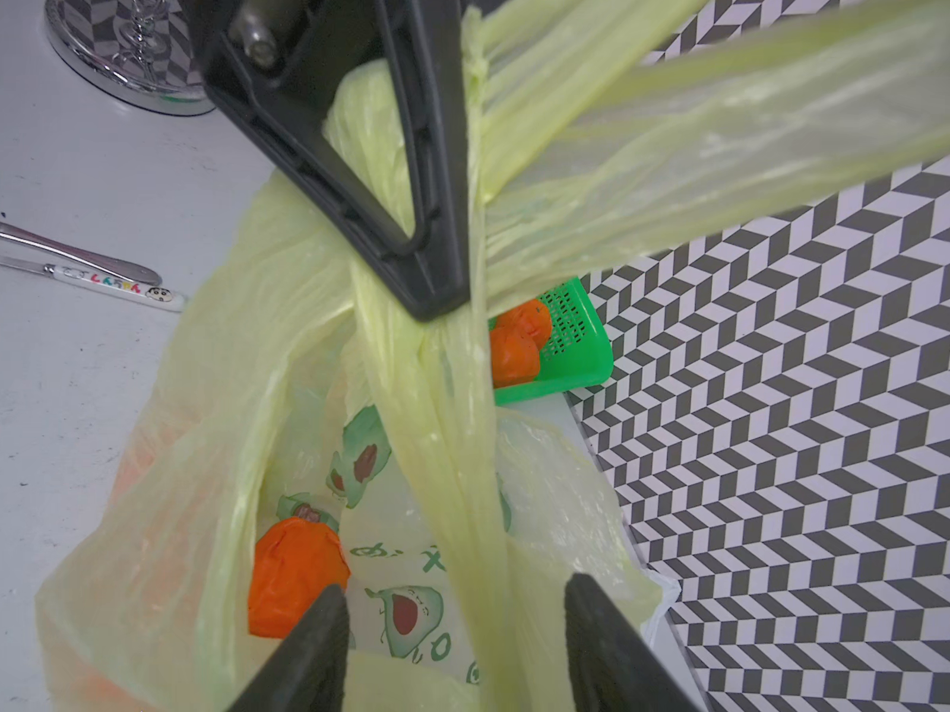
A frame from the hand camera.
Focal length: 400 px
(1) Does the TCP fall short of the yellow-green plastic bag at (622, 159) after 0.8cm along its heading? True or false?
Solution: True
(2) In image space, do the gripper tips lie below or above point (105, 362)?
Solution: Below
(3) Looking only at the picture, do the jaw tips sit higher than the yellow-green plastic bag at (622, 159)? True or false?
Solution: False
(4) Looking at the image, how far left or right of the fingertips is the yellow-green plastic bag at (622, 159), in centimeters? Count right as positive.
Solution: +3.4
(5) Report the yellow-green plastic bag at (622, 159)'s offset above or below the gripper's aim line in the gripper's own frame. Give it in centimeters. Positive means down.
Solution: -8.8
